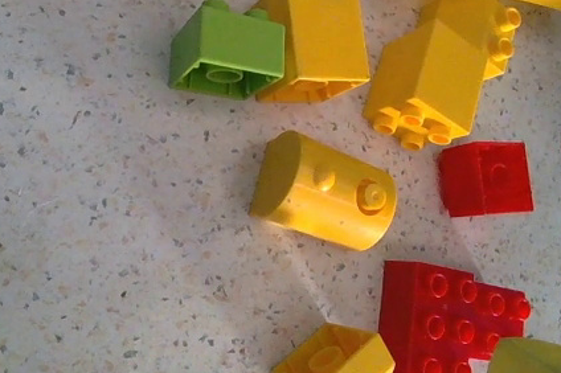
Prompt: If you nudge a selection box from the yellow brick at 319,9 to the green brick at 228,54 on this image using arrow keys, do you press right or left?
Response: Left

Prompt: Putting the yellow brick at 319,9 and the green brick at 228,54 in a lunchbox without changing their sideways order in the image, on which side does the green brick at 228,54 end up: left or right?
Response: Left

